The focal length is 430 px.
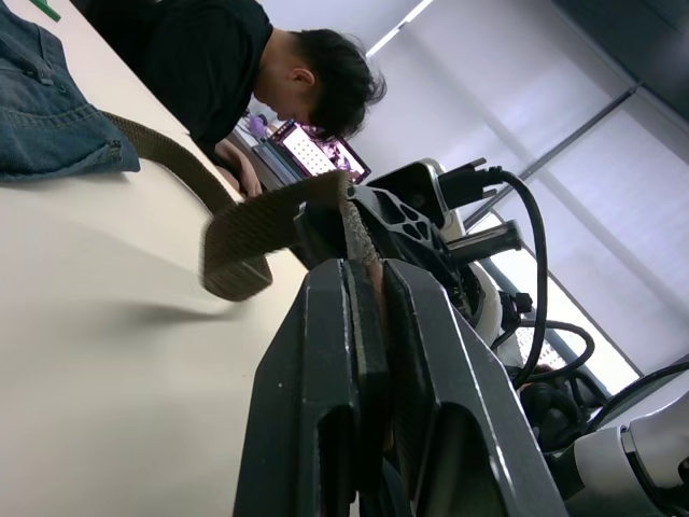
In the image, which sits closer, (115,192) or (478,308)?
(478,308)

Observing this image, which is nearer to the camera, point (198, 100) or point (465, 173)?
point (465, 173)

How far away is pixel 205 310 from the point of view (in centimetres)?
34.1

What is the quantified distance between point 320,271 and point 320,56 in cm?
102.8

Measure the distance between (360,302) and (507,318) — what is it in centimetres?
19.0

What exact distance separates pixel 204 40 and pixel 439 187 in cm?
80.4

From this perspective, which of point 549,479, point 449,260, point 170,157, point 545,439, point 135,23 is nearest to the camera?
point 549,479

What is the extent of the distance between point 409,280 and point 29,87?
37.3cm

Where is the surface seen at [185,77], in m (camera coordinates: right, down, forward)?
(-0.309, -0.361, 0.833)

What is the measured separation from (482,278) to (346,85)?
0.890 meters

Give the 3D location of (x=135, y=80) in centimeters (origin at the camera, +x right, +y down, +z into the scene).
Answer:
(-33.7, -29.1, 68.2)

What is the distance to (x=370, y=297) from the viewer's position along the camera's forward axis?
74 mm

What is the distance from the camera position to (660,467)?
0.867 feet

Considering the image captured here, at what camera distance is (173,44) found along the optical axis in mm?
823

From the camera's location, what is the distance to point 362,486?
0.065 metres

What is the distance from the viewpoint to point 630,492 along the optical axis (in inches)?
10.57

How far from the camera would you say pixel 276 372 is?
0.205 ft

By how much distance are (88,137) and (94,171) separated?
0.097 feet

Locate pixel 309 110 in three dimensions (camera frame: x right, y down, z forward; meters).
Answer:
(-0.077, -0.364, 1.036)

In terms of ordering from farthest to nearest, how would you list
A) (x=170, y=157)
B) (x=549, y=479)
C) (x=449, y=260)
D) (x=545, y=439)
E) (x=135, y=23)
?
(x=135, y=23), (x=170, y=157), (x=545, y=439), (x=449, y=260), (x=549, y=479)

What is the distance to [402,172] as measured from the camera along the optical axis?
0.811 ft

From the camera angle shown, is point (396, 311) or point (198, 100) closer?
point (396, 311)

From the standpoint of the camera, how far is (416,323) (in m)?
0.066
